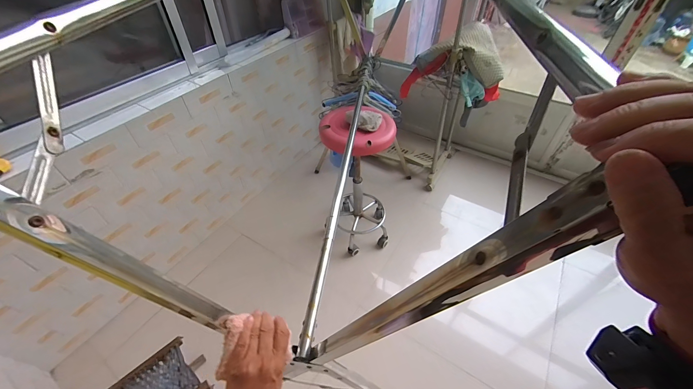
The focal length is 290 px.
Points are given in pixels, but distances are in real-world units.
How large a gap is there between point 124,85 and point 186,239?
2.629 feet

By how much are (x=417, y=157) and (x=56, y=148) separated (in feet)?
7.088

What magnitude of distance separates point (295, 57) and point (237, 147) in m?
0.692

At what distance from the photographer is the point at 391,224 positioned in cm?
258.8

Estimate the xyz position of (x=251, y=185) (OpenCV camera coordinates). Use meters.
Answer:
(-0.622, -0.058, 1.907)

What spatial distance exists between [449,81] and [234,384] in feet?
5.347

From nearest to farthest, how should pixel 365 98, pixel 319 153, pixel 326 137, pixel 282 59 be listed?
1. pixel 326 137
2. pixel 365 98
3. pixel 282 59
4. pixel 319 153

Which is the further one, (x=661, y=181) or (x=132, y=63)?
(x=132, y=63)

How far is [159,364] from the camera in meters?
1.044

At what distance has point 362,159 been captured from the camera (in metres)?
2.307

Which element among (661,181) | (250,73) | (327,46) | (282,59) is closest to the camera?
(661,181)

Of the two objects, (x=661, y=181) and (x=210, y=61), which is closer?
(x=661, y=181)

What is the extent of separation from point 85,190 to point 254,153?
0.874 metres

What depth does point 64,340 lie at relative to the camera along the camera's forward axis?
1267 millimetres

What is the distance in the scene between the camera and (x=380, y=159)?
236.8 cm

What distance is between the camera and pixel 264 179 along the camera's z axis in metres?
1.995

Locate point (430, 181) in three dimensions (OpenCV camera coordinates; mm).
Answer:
(596, -94, 2069)

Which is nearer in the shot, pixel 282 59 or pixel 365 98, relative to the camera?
pixel 365 98

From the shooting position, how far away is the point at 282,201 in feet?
6.926

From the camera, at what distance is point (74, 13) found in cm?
31.3

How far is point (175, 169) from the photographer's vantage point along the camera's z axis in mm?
1436

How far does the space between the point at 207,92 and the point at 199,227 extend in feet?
2.416

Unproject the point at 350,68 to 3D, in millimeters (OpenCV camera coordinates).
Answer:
(28, -977, 2263)
